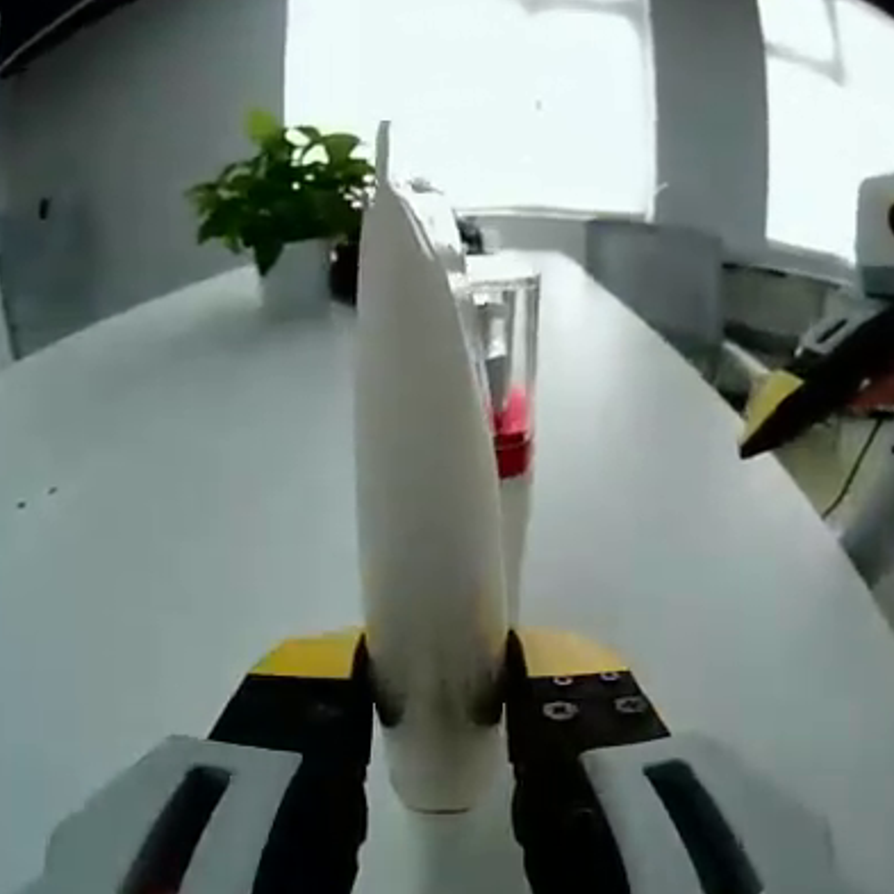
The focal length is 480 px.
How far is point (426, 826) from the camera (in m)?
0.13
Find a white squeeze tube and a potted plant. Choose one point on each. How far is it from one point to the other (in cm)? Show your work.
White squeeze tube: pixel (428, 512), depth ~ 7.7 cm
Potted plant: pixel (280, 205), depth ~ 68.8 cm
Gap across the image ~ 43.1 cm
Depth gap = 68.8 - 7.7 = 61.1 cm
Straight-line distance = sqrt(gap across the image**2 + depth gap**2) = sqrt(43.1**2 + 61.1**2) = 74.8 cm
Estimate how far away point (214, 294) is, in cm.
107.3
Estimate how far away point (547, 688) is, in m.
0.08
